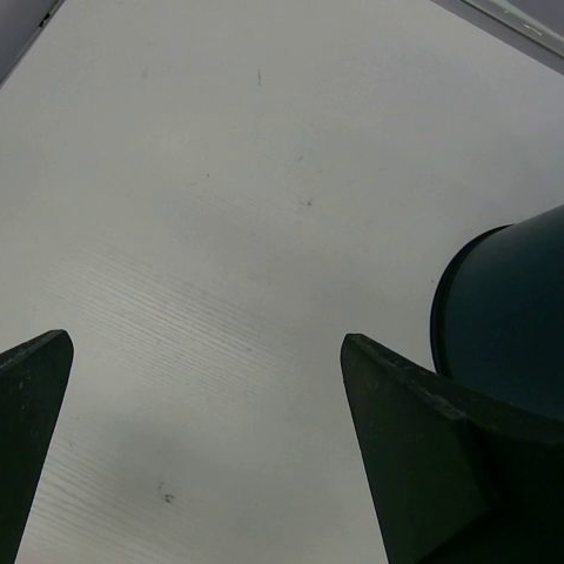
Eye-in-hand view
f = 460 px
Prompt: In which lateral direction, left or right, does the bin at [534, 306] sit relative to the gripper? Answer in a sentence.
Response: For the bin at [534, 306], it's right.

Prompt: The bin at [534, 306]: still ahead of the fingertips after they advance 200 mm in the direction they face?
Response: No.

